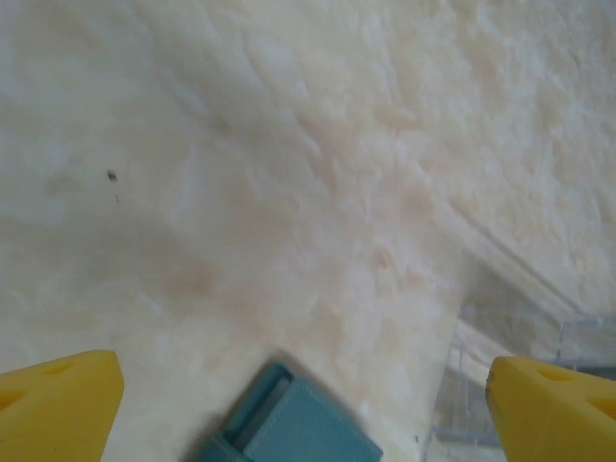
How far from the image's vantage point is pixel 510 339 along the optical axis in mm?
284

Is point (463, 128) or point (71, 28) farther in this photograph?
point (463, 128)

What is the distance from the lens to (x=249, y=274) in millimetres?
191

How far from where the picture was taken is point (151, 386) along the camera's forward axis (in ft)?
0.533

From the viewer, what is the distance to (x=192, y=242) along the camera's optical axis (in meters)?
0.180

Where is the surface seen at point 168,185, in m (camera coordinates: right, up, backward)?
(-0.062, 0.023, -0.178)

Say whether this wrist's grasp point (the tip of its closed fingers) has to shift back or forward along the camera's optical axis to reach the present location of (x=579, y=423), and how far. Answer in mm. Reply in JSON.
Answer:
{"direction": "back", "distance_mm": 30}

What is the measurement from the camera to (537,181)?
0.332m

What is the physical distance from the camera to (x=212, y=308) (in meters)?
0.180

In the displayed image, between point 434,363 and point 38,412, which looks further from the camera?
point 434,363

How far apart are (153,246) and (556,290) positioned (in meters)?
0.328

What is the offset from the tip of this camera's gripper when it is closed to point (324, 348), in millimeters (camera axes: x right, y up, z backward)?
(12, -28, -112)

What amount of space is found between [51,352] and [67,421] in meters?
0.090

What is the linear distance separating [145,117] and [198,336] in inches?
4.14

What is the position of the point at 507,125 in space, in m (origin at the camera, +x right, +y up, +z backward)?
(0.176, 0.093, -0.321)

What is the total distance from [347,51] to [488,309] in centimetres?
20.7

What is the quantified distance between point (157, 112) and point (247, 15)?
0.269 feet

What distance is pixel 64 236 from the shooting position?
155 mm

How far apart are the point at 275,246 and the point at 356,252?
5.3 cm

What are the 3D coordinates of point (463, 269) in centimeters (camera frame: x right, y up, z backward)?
(11.5, -2.5, -26.9)

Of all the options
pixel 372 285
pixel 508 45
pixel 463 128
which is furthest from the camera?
pixel 508 45

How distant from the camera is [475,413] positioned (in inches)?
10.05

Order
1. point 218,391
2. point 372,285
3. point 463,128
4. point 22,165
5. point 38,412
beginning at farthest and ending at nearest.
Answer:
1. point 463,128
2. point 372,285
3. point 218,391
4. point 22,165
5. point 38,412

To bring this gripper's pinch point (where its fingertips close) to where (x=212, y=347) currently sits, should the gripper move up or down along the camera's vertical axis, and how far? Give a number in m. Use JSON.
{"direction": "down", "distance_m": 0.019}

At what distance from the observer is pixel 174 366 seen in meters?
0.168

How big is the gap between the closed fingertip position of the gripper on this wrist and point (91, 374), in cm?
4.8

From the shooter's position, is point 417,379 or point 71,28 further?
point 417,379
